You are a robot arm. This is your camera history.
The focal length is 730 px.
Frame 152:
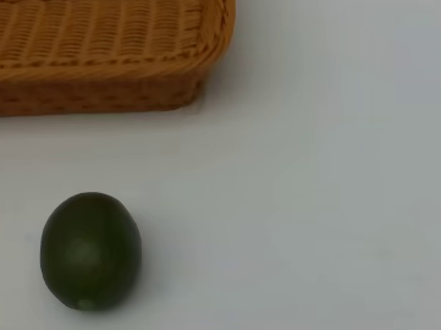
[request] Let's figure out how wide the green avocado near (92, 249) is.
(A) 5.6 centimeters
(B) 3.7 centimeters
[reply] A
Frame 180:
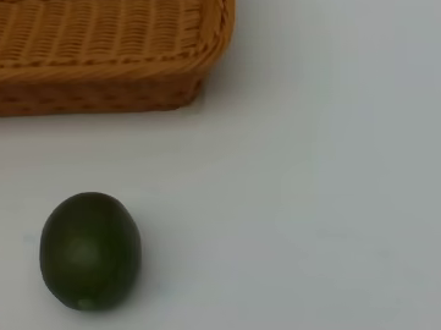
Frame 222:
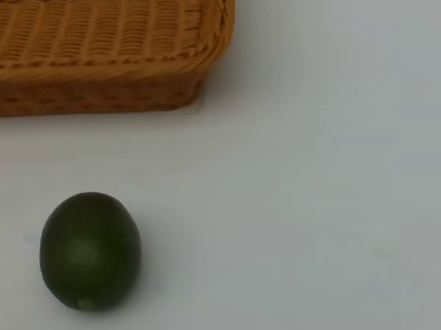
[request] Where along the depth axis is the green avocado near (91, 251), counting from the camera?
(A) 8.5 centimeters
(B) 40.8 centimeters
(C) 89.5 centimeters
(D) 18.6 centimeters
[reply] B
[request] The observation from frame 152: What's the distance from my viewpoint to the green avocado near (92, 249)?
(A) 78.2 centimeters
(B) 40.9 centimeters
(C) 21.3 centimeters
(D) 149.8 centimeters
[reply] B
